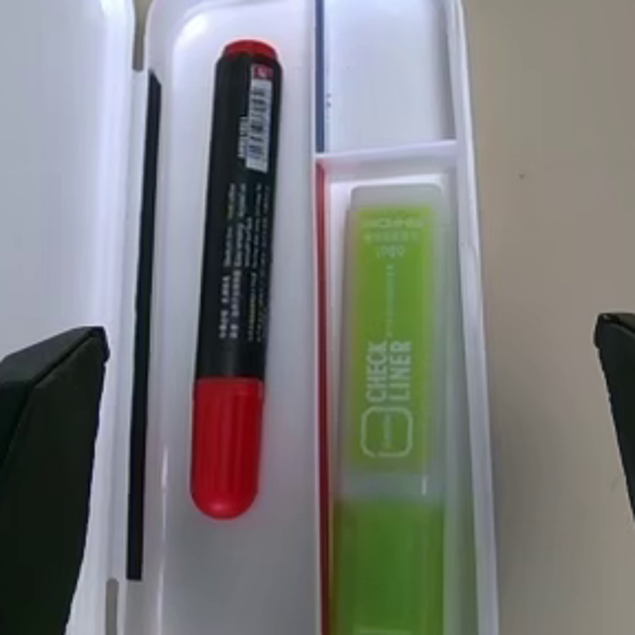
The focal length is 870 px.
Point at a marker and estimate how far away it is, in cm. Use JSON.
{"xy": [234, 274], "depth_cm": 21.8}
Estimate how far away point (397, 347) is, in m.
0.207
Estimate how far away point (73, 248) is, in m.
0.221
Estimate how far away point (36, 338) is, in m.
0.208
